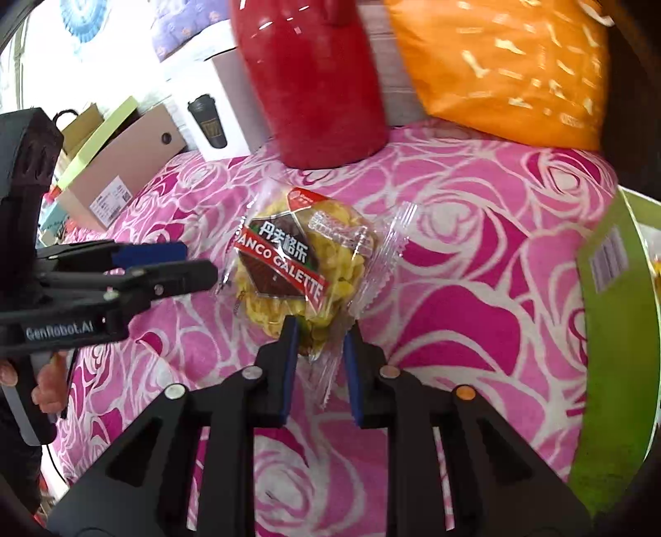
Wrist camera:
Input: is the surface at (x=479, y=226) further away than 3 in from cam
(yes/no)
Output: Yes.
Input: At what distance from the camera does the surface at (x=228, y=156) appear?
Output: 31.8 cm.
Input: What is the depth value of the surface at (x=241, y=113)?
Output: 27.2 cm.
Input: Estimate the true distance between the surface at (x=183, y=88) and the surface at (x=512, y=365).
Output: 42.3 cm.
